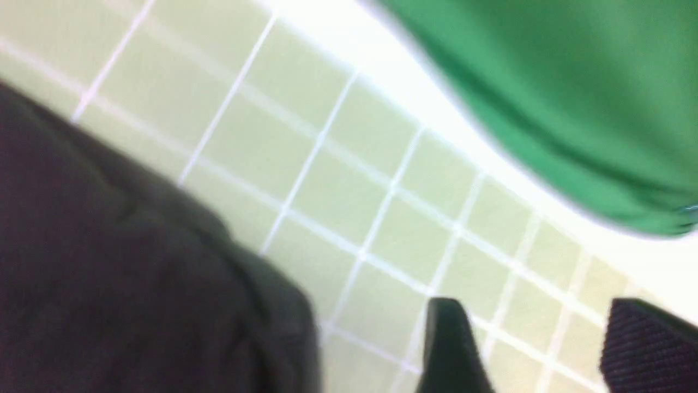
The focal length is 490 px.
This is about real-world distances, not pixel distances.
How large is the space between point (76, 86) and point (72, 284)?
7.9 cm

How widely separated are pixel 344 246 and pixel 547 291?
0.14 metres

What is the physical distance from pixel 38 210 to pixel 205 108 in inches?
3.03

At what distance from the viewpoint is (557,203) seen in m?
0.31

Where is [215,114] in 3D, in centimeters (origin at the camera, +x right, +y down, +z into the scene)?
(-6.4, -4.1, 22.2)

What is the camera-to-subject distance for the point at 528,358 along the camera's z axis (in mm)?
291

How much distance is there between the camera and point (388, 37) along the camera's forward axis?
264 mm

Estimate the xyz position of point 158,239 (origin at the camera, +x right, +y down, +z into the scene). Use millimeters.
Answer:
(-82, 14, 203)

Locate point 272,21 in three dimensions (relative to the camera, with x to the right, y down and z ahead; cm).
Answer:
(-4.1, -8.8, 23.5)

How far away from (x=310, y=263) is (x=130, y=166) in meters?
0.09

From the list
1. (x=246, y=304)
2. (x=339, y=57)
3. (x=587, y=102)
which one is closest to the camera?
(x=246, y=304)

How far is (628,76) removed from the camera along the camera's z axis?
0.843ft

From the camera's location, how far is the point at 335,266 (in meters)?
0.24

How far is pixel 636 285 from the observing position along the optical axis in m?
0.33

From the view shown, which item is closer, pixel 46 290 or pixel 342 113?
pixel 46 290

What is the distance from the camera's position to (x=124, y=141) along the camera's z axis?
0.677 feet

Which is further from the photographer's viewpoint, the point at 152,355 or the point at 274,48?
the point at 274,48

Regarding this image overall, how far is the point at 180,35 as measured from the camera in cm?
21.8

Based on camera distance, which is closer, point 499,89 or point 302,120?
point 302,120

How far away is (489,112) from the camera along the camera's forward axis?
288 mm

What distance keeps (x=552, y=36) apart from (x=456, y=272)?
0.438ft

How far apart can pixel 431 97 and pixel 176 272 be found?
15.9cm

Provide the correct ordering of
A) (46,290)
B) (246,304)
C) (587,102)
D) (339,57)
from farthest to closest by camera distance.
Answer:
(587,102), (339,57), (246,304), (46,290)
